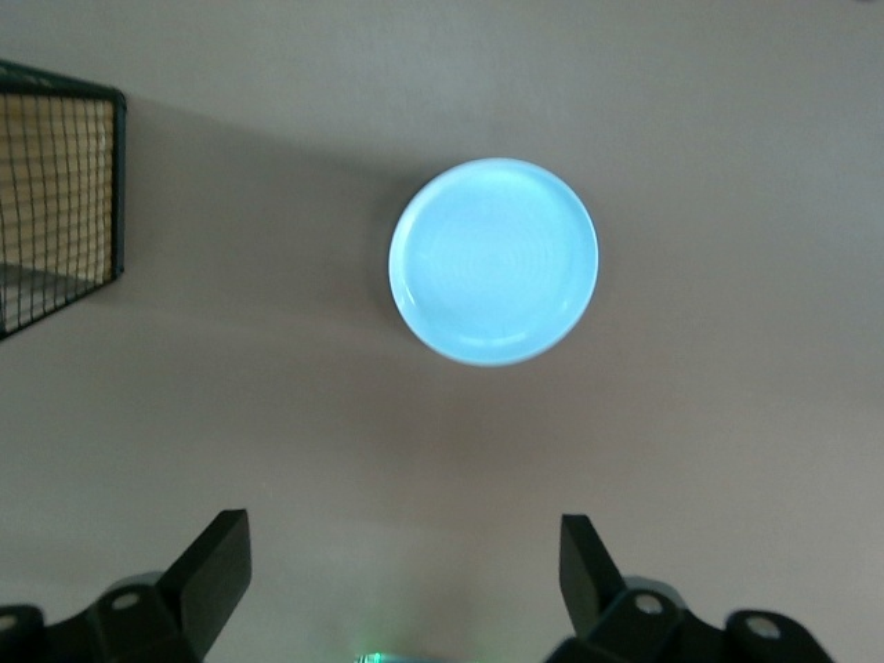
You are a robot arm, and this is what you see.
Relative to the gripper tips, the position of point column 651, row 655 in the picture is lower.
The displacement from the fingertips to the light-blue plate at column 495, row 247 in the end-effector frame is 6 centimeters to the right, 10 centimeters up and 33 centimeters forward.
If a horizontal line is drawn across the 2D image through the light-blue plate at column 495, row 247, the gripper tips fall below it.
